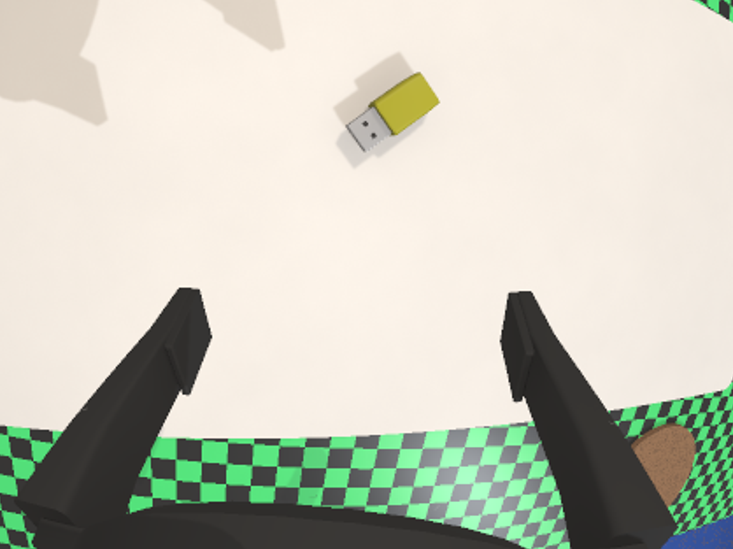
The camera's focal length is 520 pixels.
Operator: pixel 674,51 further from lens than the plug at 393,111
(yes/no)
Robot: Yes
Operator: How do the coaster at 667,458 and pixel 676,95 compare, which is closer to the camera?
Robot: Pixel 676,95
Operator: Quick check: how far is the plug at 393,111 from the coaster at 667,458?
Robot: Approx. 27.5cm
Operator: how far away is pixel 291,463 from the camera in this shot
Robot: Approx. 21.6cm
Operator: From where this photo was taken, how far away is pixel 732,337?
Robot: Approx. 27.6cm
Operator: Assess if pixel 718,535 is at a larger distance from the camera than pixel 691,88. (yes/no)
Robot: Yes
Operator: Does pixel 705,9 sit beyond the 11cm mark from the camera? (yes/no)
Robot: Yes
